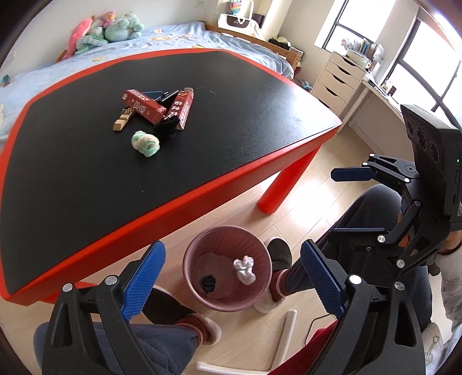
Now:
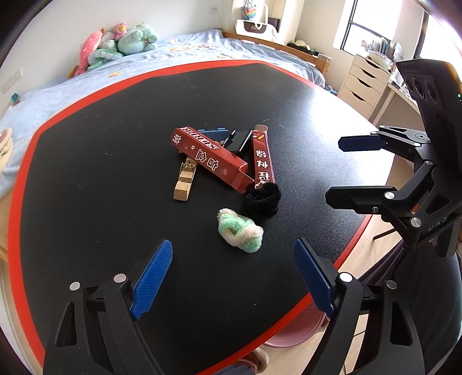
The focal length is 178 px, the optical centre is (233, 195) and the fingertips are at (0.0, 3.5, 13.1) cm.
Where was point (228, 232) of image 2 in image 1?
[134, 141]
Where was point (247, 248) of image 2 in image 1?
[145, 151]
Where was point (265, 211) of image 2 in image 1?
[165, 130]
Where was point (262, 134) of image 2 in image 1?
[186, 93]
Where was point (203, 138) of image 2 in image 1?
[141, 95]
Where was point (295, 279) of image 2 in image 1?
[182, 180]
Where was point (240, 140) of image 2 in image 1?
[167, 96]
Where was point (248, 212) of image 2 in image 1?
[155, 133]
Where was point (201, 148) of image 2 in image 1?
[137, 100]
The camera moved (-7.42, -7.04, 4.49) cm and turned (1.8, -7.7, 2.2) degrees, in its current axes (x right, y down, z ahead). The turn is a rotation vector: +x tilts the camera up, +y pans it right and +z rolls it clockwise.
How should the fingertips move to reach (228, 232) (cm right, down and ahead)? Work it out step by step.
Same point in image 1: (134, 141)
Lens distortion: too large to triangulate
Estimated depth ≈ 11.9 cm
Right of the camera = (x - centre x) × depth / focal length = (228 - 233) × 11.9 / 178 = -0.3 cm
Down from the camera = (y - centre y) × depth / focal length = (232 - 195) × 11.9 / 178 = 2.5 cm
From the fingertips = (right, down, depth) - fingertips = (-0.3, 2.5, 11.9) - (0.0, 3.5, 13.1) = (-0.3, -1.0, -1.2) cm
If I closed now, would that point be between the fingertips? maybe
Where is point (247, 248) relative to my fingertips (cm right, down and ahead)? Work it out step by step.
Same point in image 1: (145, 151)
Lens distortion: large, but it mostly cancels out here
Corrected for the turn = (145, 151) rotated by (-1.8, 7.7, -2.2) degrees = (172, 162)
Parallax in y = 162 - 248 = -86 px
Pixels from centre = 162 - 195 = -33 px
Depth = (focal length × move down - pixels from centre × move ahead) / parallax = (178 × (-7.04) - (-33) × 4.49) / (-86) = (-1253.12 - (-148.17)) / (-86) = -1104.95 / (-86) = 12.8 cm
Right of the camera ≈ 1.1 cm
Down from the camera ≈ 4.0 cm
From the fingertips = (right, down, depth) - fingertips = (1.1, 4.0, 12.8) - (0.0, 3.5, 13.1) = (1.1, 0.5, -0.3) cm
If I closed now, would that point be between the fingertips? yes
